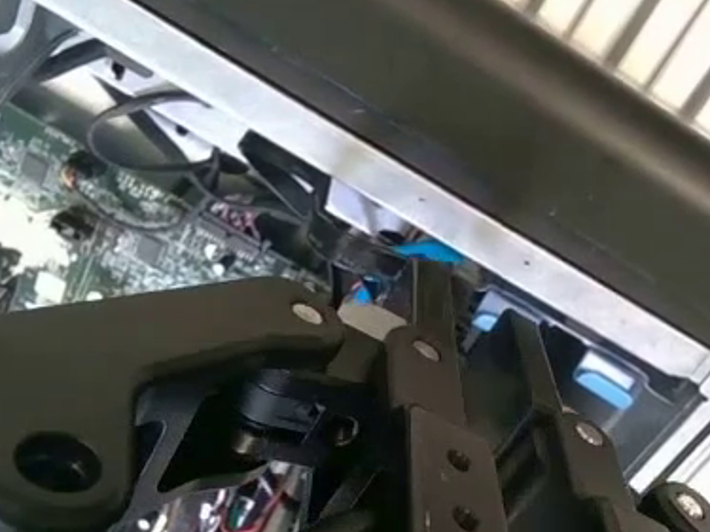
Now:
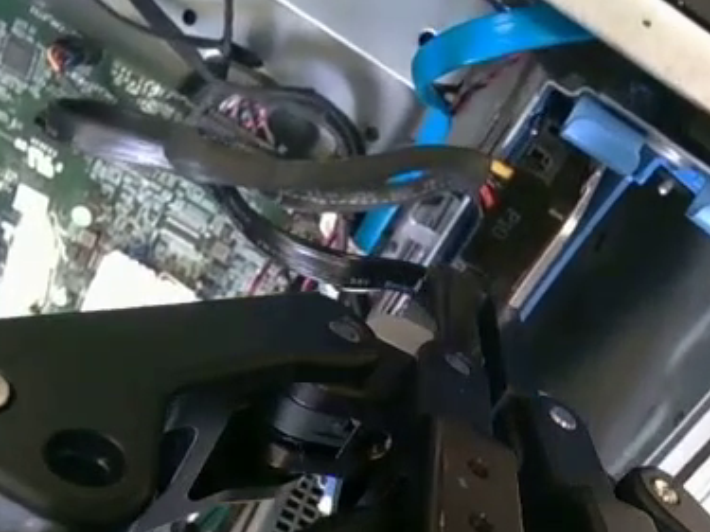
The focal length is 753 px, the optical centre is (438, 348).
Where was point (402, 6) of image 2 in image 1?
hidden
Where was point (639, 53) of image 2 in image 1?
[523, 282]
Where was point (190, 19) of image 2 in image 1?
[183, 130]
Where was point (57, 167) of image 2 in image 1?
[72, 257]
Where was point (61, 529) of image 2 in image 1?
on the gripper
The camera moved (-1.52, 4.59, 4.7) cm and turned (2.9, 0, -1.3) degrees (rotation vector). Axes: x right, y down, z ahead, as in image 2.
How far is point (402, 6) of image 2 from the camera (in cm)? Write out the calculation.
Same point in image 1: hidden, so can't triangulate
Estimated depth ≈ 19.5 cm
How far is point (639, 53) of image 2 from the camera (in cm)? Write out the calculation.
Same point in image 1: (523, 282)
Lens distortion: small
Corrected for the turn = (523, 282) rotated by (-2.9, 0, 1.3) degrees = (524, 322)
Shift in y = 322 − 53 = 269 px
Pixels from centre = 322 − 348 = -26 px
Depth = (focal length × move down − pixels from centre × move ahead) / shift = (753 × 4.59 − (-26) × 4.7) / 269 = (3456.27 − (-122.2)) / 269 = 3578.47 / 269 = 13.3 cm
